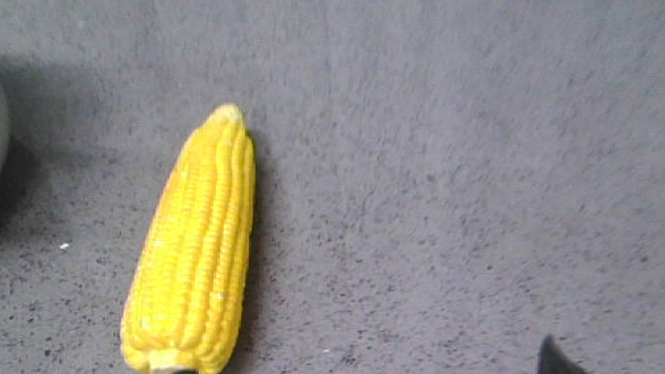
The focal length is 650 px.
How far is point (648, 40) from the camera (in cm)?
49.5
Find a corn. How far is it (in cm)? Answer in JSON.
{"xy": [181, 321], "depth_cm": 27.5}
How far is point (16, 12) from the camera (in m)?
0.525
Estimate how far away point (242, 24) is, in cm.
51.3
